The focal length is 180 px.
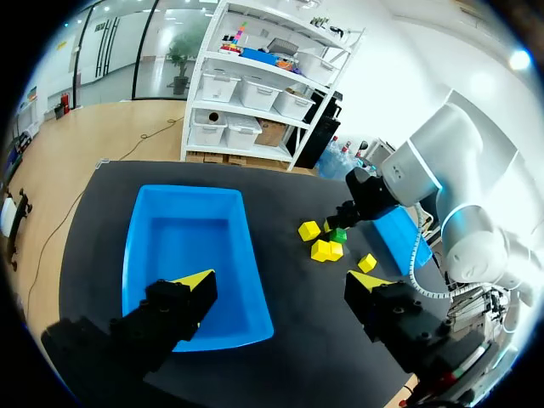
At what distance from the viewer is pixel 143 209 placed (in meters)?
0.214

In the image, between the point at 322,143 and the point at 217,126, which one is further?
the point at 322,143

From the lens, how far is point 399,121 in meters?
2.324

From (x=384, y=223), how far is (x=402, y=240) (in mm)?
85

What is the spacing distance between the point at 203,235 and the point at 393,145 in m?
3.469

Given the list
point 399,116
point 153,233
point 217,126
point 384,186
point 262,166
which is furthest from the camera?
point 399,116

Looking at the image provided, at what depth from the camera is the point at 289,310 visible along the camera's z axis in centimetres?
25.9

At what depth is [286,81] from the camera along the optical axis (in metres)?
1.532

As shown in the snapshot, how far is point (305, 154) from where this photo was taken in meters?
1.896

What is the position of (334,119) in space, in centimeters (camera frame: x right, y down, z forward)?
(55.7, -91.4, 163.0)

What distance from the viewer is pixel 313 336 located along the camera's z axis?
0.784 feet

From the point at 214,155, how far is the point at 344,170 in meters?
1.340

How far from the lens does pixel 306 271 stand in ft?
1.069

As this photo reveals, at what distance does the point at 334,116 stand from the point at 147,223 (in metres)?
1.889

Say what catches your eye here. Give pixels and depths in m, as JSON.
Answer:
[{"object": "green cube", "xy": [339, 235], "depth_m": 0.374}]

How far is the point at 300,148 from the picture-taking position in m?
1.748

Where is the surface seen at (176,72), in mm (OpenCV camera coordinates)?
(-1490, -1938, 1681)

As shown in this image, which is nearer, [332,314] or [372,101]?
[332,314]
